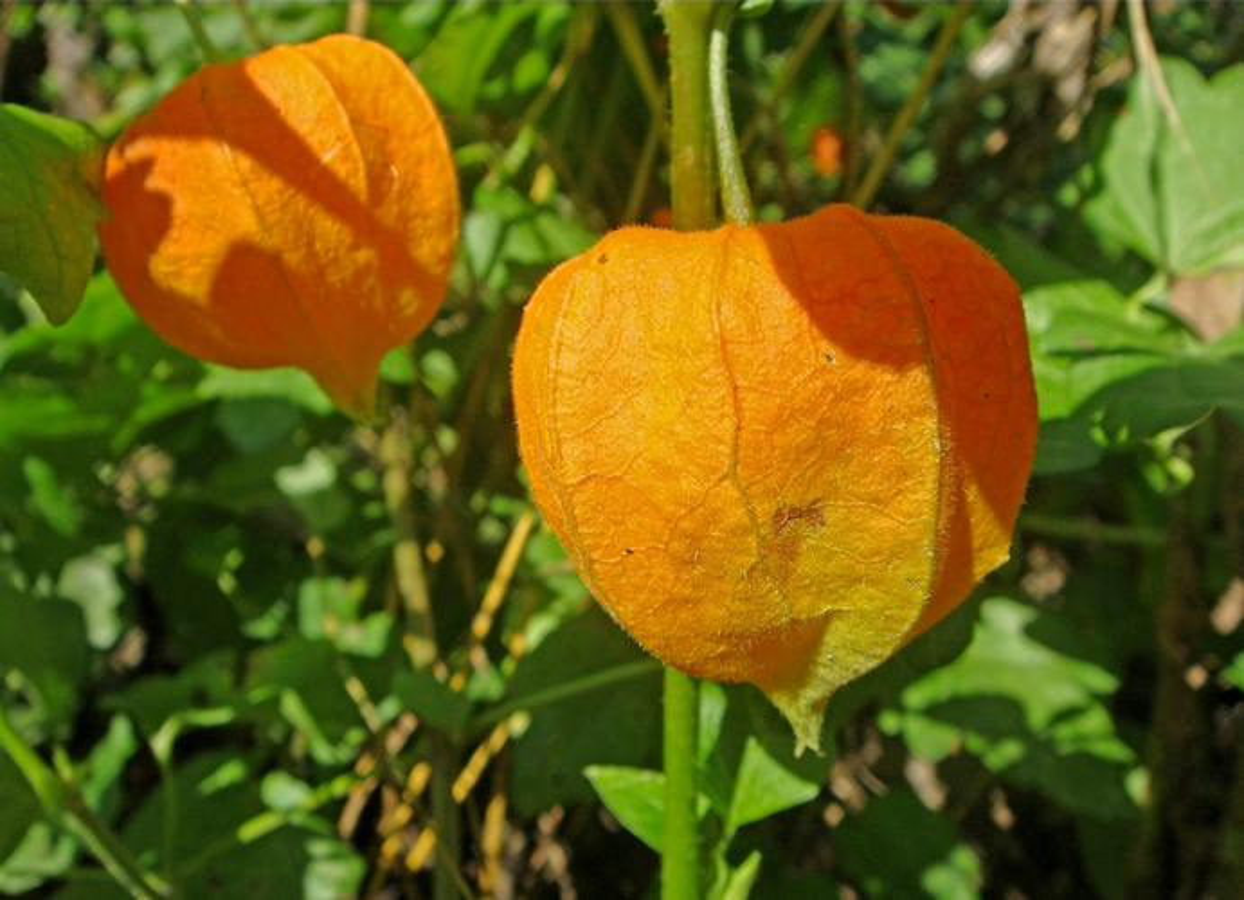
**Give me the depth of the round orange husk near <780, 438>. Tell me briefly.**
159 mm, roughly.

**how far is it the spot at pixel <658, 315> to the round orange husk near <780, 438>
Tell me briefly.**
It comes to 17 mm.

**So how far away from us is the spot at pixel <641, 333> in this picture? Tell me briefly.**
162 mm from the camera.

**If you measured from the camera, would the spot at pixel <658, 315> or the spot at pixel <404, 166> be closer? Tell me briefly.**
The spot at pixel <658, 315>, by the look of it.

**For this image, determine the depth of the spot at pixel <157, 162>. Tell me briefly.**
It's roughly 194 mm from the lens.

**Let me check the distance from the spot at pixel <641, 333> to the spot at pixel <404, 166>. Tell me briefly.**
About 52 mm apart.

